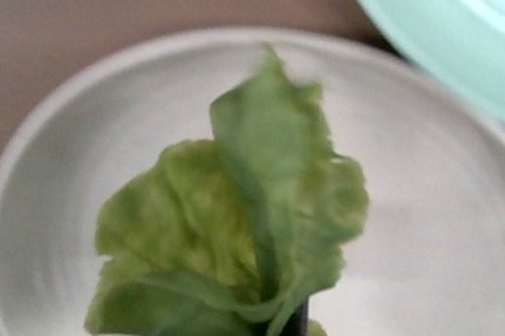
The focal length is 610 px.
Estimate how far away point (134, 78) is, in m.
0.186
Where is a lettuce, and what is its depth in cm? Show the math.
Pixel: (223, 237)
Edges: (126, 333), (331, 141)
Size in the image = √((331 − 126)² + (333 − 141)²) = 281 px
Physical size ≈ 6.4 cm
Depth = focal length × physical size / size in the image = 610 × 6.4 / 281 = 13.9 cm
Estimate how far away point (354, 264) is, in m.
0.202
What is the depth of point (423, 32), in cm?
15.2
